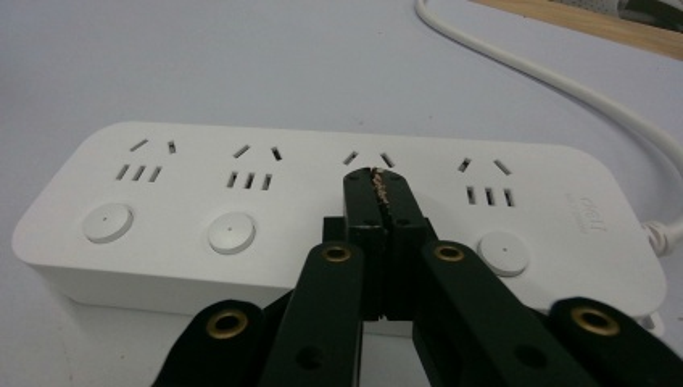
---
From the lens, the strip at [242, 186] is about 122 mm away.
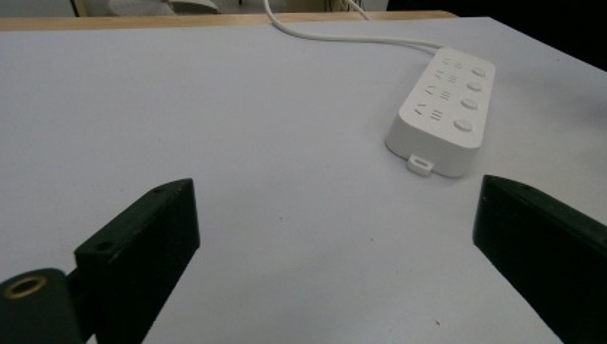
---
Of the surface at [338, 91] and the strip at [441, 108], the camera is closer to the strip at [441, 108].
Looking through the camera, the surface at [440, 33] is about 507 mm away.
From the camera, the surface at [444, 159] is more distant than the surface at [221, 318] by 91 mm.
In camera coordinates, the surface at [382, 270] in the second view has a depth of 181 mm.
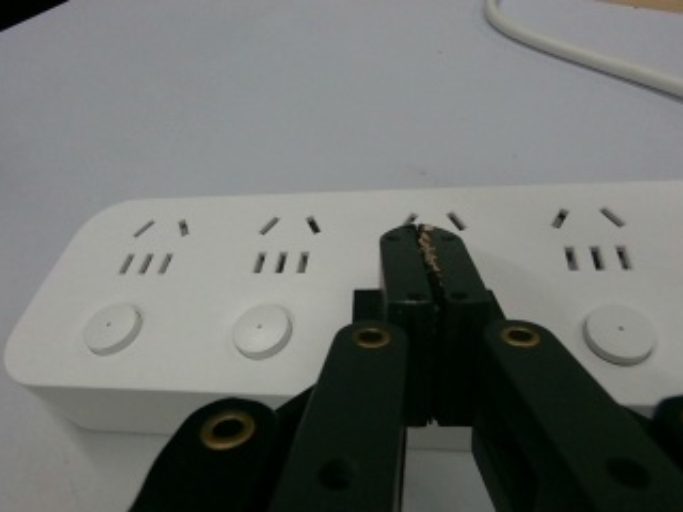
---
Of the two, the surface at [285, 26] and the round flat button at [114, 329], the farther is the surface at [285, 26].
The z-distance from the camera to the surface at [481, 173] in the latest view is 188 mm.
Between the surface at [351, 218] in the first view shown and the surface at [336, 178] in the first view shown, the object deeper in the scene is the surface at [336, 178] in the first view shown.
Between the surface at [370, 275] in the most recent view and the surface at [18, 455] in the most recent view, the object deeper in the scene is the surface at [18, 455] in the most recent view.
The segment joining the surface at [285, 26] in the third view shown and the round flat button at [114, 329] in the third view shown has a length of 271 mm.
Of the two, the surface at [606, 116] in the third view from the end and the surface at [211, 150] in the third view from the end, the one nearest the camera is the surface at [211, 150] in the third view from the end.
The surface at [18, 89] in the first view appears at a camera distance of 220 mm.
